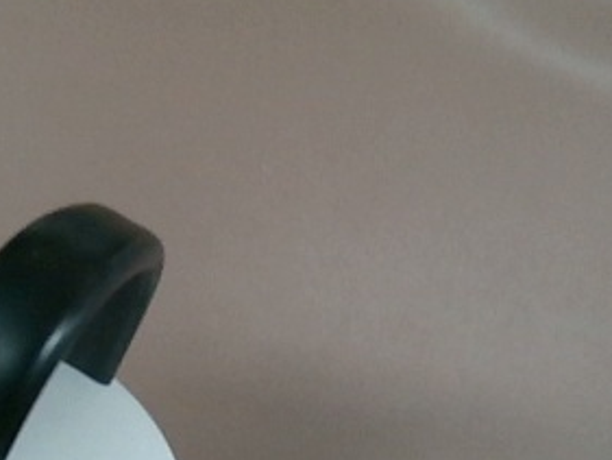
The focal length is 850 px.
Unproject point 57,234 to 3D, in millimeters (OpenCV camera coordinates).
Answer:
(-35, 1, 118)

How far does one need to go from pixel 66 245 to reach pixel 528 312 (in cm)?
49.5

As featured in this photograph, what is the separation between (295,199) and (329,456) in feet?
0.53

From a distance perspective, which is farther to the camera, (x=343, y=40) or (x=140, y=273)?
(x=343, y=40)

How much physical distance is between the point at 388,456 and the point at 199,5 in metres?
0.30

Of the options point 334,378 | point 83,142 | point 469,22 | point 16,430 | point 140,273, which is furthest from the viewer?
point 469,22

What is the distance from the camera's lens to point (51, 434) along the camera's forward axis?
12.8 centimetres

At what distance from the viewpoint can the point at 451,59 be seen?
0.56 metres

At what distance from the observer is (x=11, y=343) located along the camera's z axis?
0.344 feet

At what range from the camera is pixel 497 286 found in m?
0.57

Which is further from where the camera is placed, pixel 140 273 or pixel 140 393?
pixel 140 393

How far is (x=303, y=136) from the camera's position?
0.53m

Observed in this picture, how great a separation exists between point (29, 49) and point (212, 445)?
256 millimetres

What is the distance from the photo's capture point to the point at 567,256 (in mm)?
586

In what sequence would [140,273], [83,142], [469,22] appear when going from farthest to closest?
[469,22] → [83,142] → [140,273]

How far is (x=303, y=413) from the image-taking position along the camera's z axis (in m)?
0.52

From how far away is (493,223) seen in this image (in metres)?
0.57

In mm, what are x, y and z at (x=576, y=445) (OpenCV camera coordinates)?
(181, 147, 584)

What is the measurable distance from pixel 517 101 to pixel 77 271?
0.50 m

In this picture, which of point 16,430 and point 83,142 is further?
point 83,142

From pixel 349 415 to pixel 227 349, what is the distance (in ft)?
0.29

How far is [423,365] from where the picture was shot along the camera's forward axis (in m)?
0.55

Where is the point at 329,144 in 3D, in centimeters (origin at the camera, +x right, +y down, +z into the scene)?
(1.4, -5.2, 53.5)
